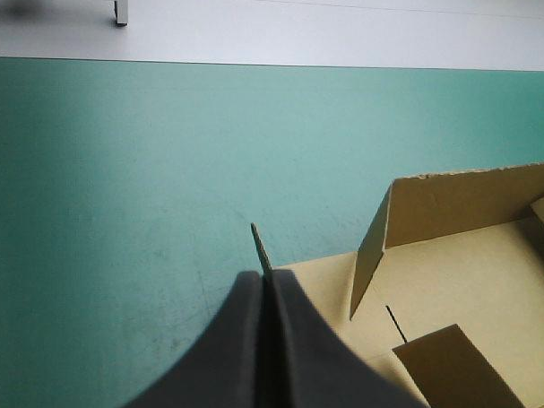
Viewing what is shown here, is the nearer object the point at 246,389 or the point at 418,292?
the point at 246,389

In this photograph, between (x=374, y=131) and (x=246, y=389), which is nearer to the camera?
(x=246, y=389)

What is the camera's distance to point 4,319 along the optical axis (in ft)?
1.147

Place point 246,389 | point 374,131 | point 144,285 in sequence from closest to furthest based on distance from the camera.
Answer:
point 246,389
point 144,285
point 374,131

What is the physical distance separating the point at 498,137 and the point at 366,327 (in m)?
0.415

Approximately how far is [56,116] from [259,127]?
236 millimetres

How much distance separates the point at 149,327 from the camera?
372mm

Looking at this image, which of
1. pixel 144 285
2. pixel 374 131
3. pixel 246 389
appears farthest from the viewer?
pixel 374 131

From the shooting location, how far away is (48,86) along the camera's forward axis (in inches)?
20.56

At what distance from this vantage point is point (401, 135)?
24.32 inches

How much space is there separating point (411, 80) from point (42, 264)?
59.4 cm

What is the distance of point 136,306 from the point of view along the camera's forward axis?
1.250 ft

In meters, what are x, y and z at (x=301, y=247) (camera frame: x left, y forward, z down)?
(-0.030, 0.460, 0.045)

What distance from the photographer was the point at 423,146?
614 mm

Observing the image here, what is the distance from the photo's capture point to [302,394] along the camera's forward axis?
6.6cm

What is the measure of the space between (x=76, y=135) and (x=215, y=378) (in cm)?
47.3

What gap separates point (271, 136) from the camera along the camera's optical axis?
0.557 metres

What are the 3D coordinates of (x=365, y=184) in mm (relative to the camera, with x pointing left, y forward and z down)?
(-113, 541, -24)

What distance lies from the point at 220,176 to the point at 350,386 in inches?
17.19

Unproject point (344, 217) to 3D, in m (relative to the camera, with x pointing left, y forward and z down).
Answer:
(-0.081, 0.500, 0.015)

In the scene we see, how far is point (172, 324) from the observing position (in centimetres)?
37.8

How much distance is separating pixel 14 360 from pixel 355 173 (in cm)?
39.6
